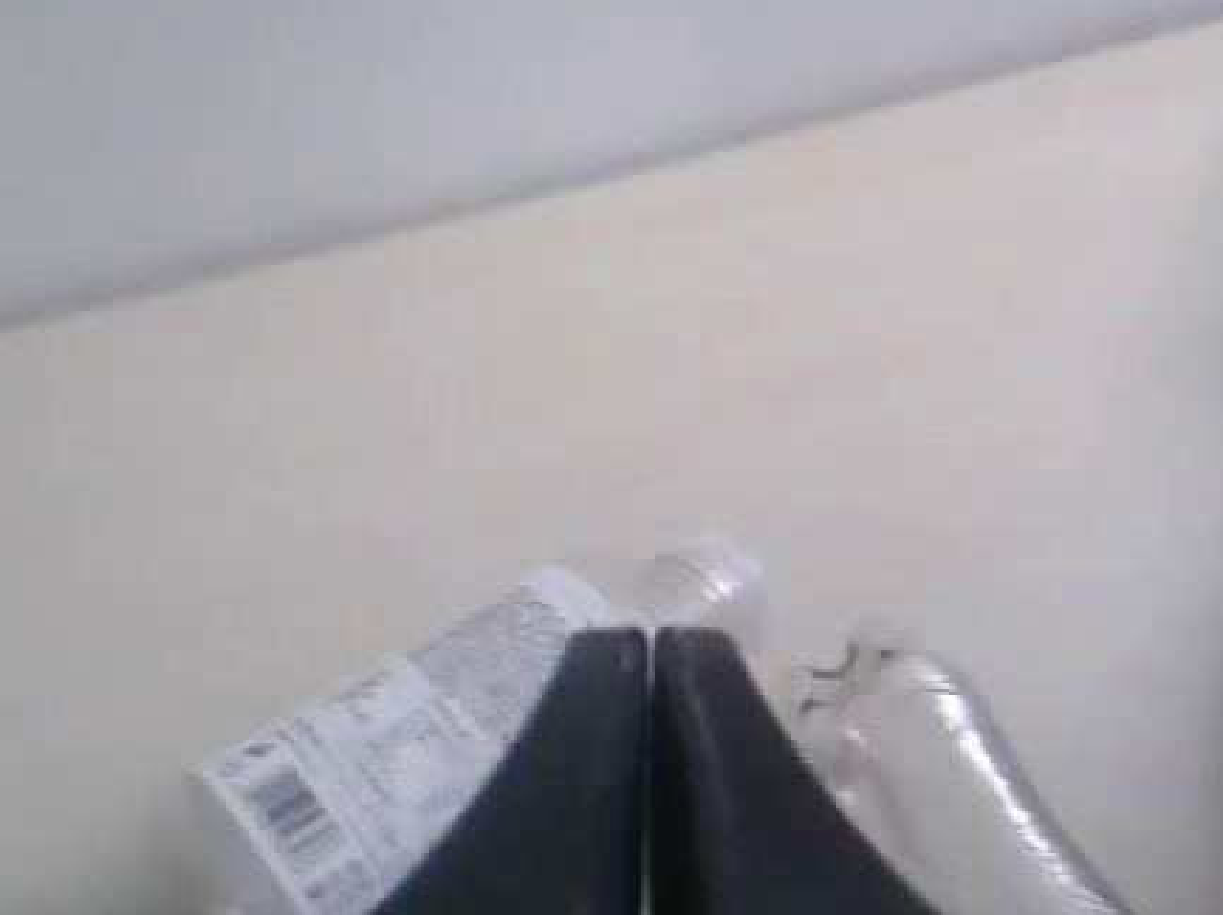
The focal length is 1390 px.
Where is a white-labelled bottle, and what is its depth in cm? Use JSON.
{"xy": [388, 749], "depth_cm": 33.5}
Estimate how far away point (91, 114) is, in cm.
46.3
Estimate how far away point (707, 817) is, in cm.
8.6
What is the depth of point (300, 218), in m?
0.54
